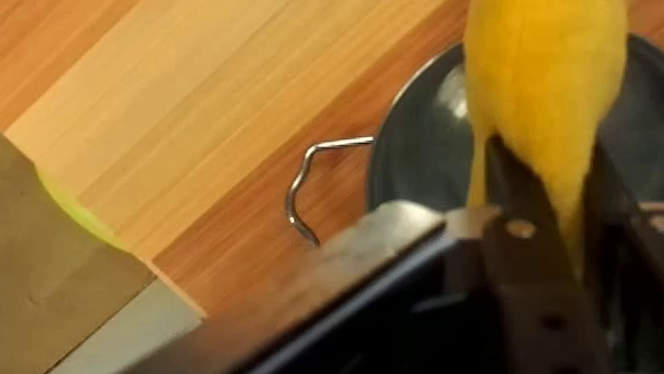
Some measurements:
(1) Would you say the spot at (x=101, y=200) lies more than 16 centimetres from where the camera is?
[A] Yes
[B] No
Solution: [A]
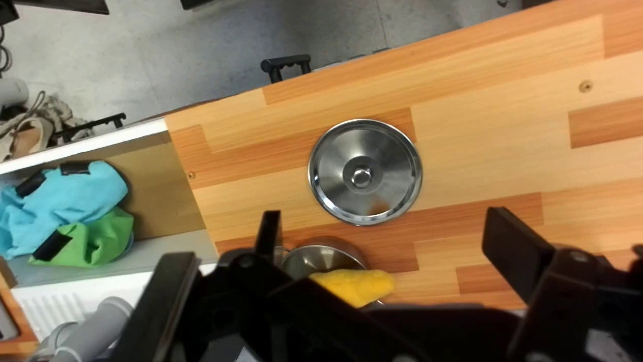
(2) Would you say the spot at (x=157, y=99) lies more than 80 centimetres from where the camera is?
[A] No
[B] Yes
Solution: [B]
